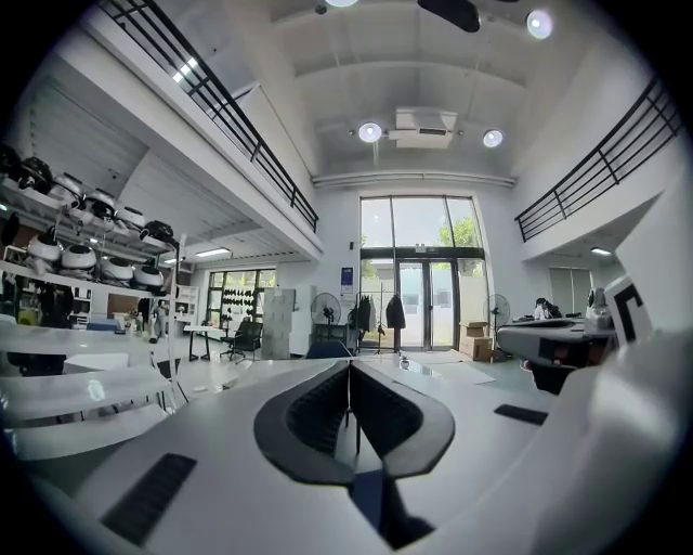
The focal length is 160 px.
1. Is the spot at column 247, row 350 nearer to the camera than the spot at column 434, row 318, or the other way round?
1) the spot at column 434, row 318
2) the spot at column 247, row 350
2
2. Camera distance of the spot at column 206, row 302?
1) 150 cm
2) 273 cm
3) 499 cm
4) 909 cm
3
3. Depth reading at the spot at column 381, row 226?
1) 330 cm
2) 466 cm
3) 659 cm
2
4. Does the spot at column 414, row 213 or the spot at column 248, row 193 sit farther from the camera?
1) the spot at column 414, row 213
2) the spot at column 248, row 193
1
5. Distance from camera to the spot at column 394, row 199: does it exceed 1000 cm?
1) Yes
2) No
2
